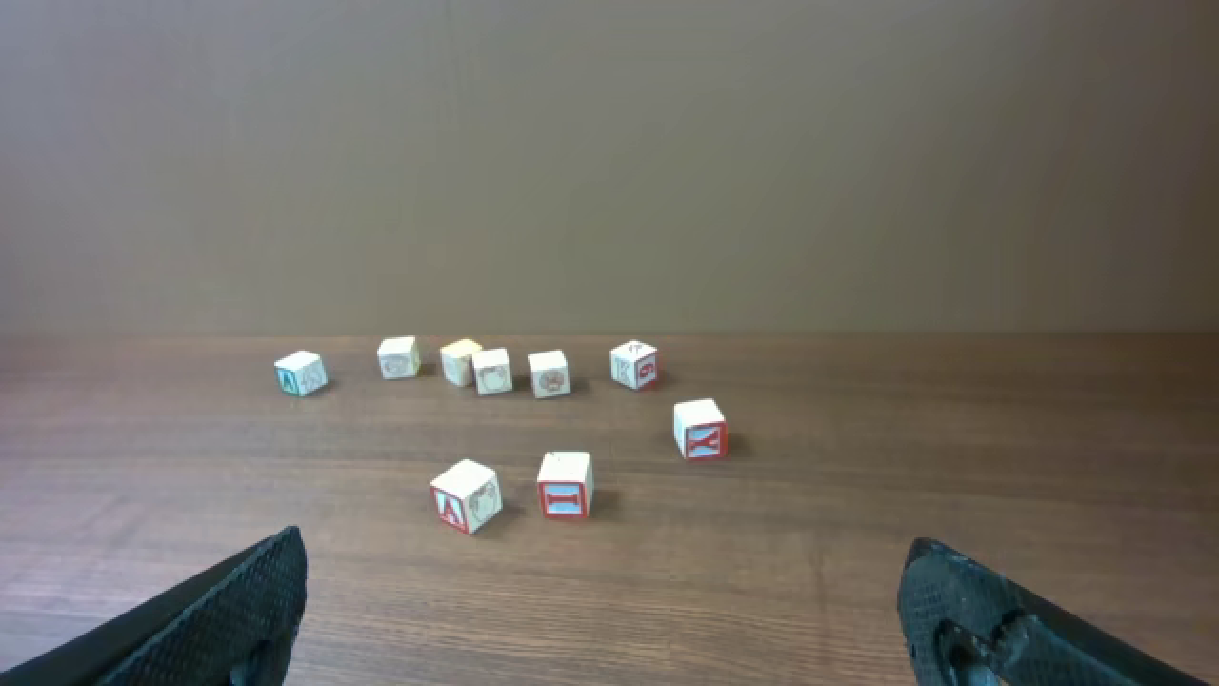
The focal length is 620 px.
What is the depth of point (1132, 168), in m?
0.503
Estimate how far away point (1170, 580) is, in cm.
30.9
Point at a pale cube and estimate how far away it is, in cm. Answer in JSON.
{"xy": [547, 363], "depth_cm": 51.9}
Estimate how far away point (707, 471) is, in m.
0.414
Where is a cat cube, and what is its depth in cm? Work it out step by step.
Location: (699, 427)
Opposite edges: (700, 401), (700, 458)
Size in the image = 458 - 401 = 57 px
True size ≈ 3.9 cm
Distance = focal length · true size / size in the image = 620 · 3.9 / 57 = 42.4 cm
